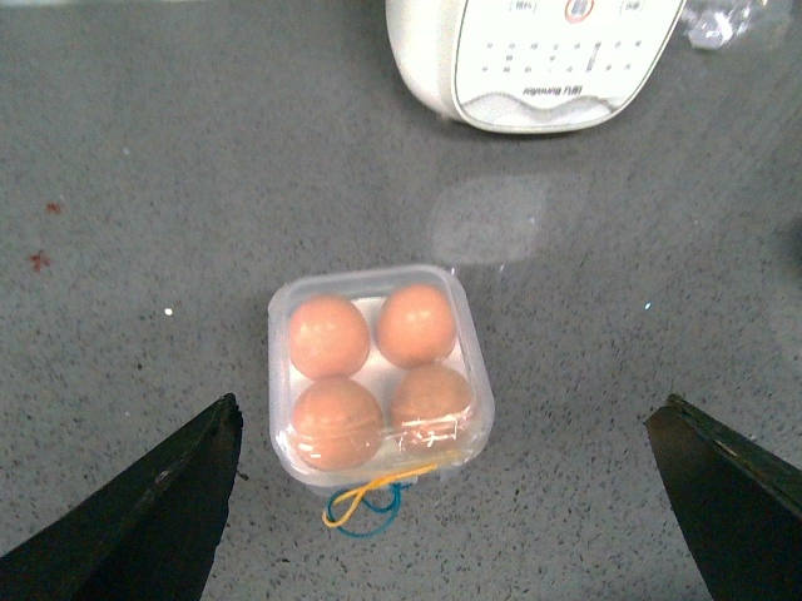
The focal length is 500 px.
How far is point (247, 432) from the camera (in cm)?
26.7
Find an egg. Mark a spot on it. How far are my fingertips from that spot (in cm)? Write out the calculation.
Where the fingertips would meet: at (444, 413), depth ≈ 10.2 cm
Egg: at (330, 337), depth ≈ 23.5 cm
Forward = object depth - fingertip depth = 23.5 - 10.2 = 13.3 cm
Right of the fingertips ≈ -4.2 cm
Down from the fingertips ≈ -0.8 cm
Total distance = √(forward² + right² + down²) = √(13.3² + (-4.2)² + (-0.8)²) = 14.0 cm
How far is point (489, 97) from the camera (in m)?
0.37
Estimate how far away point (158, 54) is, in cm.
46.7
